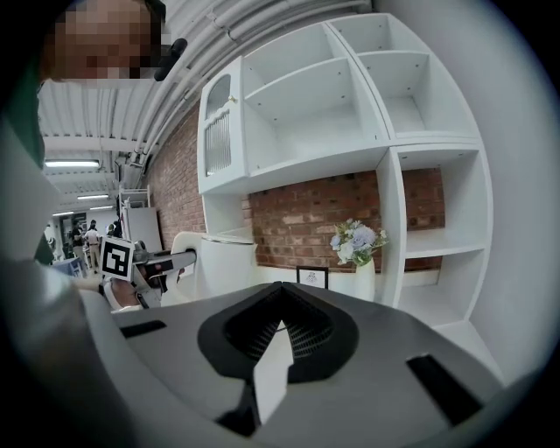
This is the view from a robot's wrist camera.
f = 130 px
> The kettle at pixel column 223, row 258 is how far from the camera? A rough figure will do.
It's about 26 cm away.
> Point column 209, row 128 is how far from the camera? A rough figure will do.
It's about 49 cm away.
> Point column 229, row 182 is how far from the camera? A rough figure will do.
It's about 44 cm away.
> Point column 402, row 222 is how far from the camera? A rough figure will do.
It's about 24 cm away.
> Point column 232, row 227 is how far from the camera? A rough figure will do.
It's about 70 cm away.
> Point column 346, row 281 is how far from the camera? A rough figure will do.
It's about 51 cm away.
